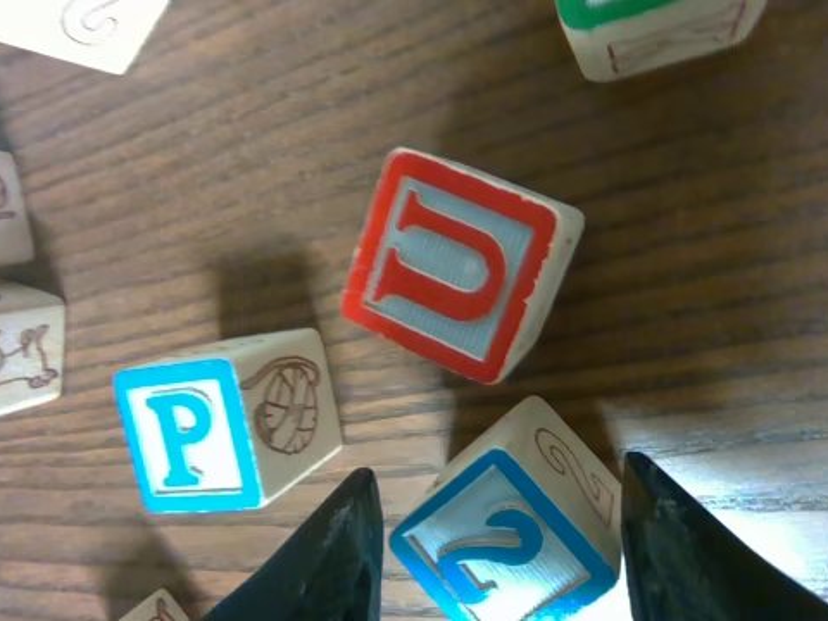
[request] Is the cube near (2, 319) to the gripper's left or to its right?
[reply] The cube near (2, 319)? left.
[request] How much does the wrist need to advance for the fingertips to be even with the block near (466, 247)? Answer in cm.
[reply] Around 1.0 centimetres to go.
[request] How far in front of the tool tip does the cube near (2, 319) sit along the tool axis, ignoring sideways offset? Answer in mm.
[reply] Looks like 50 millimetres.
